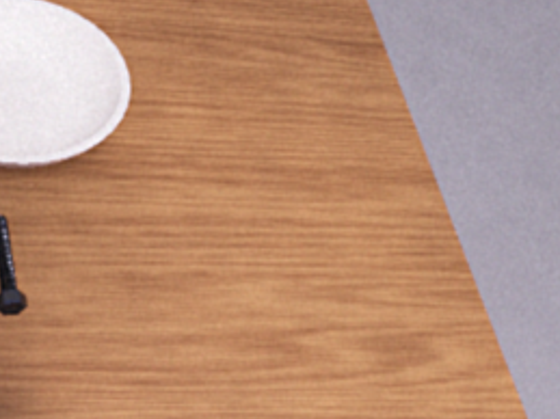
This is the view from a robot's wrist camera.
In terms of distance to the camera, between the bolt at (5, 271) and the bowl at (11, 80) the larger belongs to the bowl.
Between the point at (403, 353) and the point at (528, 363), the object deeper in the scene is the point at (528, 363).
The point at (377, 173) has a depth from the camera of 32.8 cm.
The distance between the lens and the point at (483, 292) is 118.6 cm.
The range from the camera to the point at (435, 59) is 151.1 cm.
The point at (57, 197) has a depth from the camera of 26.5 cm.
The vector from the bolt at (5, 271) to the point at (528, 363) has a length of 101.5 cm.
Straight-line distance, the point at (377, 173) to the bowl at (11, 80): 15.4 cm.
